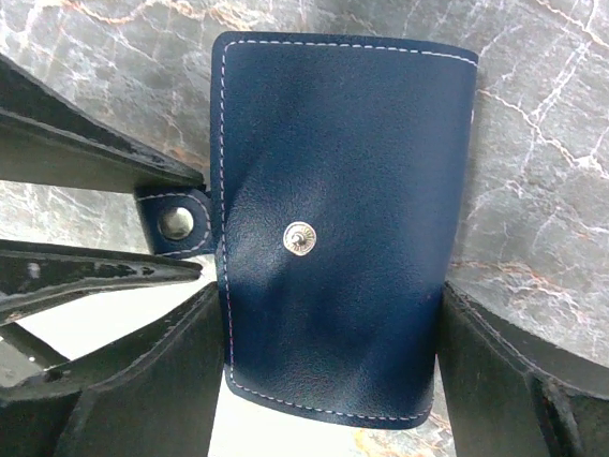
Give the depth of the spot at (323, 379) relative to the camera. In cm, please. Close to 12.5 cm.
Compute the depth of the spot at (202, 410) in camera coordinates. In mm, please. Depth: 116 mm.
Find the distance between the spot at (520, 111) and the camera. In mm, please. Somewhere near 138 mm.
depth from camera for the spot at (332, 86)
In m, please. Looks like 0.120 m.
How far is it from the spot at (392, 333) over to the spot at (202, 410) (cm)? ~5.2 cm
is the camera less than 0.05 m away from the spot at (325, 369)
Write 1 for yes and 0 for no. 0
